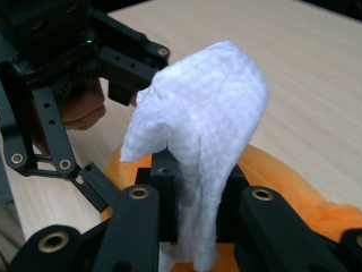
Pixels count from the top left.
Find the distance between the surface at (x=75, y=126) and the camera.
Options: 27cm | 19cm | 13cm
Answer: 19cm
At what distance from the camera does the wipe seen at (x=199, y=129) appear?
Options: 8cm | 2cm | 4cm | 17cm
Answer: 8cm
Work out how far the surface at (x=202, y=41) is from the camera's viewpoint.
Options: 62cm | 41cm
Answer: 41cm
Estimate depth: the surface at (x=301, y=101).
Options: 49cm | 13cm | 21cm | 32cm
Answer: 32cm
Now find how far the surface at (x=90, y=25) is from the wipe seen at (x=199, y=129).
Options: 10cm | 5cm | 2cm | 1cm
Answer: 10cm
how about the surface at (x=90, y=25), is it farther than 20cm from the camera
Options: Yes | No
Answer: No
